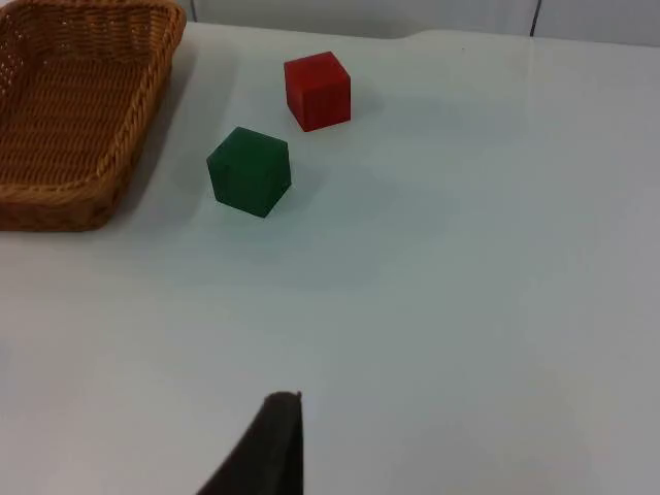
1. is the point at column 371, row 449 nearer to camera compared to the point at column 401, row 315
A: Yes
B: No
A
2. In this image, which is closer: the red cube @ column 318, row 90 or the point at column 194, row 340?
A: the point at column 194, row 340
B: the red cube @ column 318, row 90
A
3. Which is closest to the camera between the green cube @ column 250, row 170 and the point at column 488, row 17?
A: the point at column 488, row 17
B: the green cube @ column 250, row 170
B
